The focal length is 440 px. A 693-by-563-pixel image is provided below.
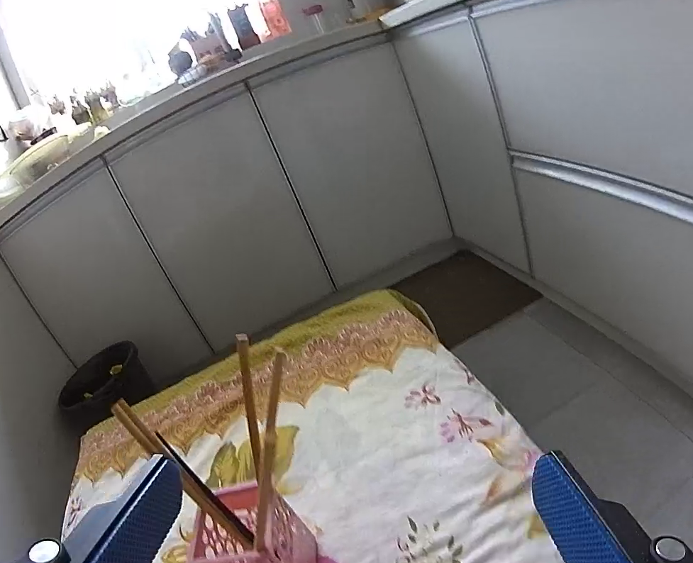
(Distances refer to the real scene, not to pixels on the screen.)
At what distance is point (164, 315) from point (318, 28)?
1169 millimetres

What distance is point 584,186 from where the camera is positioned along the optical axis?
0.685 meters

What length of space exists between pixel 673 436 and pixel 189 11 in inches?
78.22

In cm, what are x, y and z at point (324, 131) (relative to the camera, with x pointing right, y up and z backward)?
(-5.9, 40.1, -112.0)

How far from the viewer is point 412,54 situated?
1022 mm

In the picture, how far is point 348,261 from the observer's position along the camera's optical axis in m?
1.279

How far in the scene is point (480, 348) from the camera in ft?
3.276

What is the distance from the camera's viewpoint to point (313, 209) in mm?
1189

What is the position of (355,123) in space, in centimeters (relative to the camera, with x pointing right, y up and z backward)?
(2.3, 43.2, -113.4)

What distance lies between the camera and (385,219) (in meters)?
1.268

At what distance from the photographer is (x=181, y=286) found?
1142 millimetres

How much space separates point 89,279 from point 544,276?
3.822 ft

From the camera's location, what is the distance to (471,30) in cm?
75.4

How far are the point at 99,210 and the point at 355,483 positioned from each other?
3.156 ft

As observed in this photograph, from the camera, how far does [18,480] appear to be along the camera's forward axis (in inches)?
24.84

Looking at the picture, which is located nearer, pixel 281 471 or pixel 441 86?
pixel 281 471

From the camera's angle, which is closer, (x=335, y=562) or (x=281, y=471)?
(x=335, y=562)

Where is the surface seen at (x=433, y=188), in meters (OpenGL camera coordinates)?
(0.255, 0.283, -1.275)

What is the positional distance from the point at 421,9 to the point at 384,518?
95.9 centimetres

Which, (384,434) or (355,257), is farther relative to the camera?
(355,257)

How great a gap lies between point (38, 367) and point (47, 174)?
1.635 feet

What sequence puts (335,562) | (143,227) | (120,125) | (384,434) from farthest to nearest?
(143,227), (120,125), (384,434), (335,562)

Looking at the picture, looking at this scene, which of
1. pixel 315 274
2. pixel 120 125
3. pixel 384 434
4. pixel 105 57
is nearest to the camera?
pixel 384 434
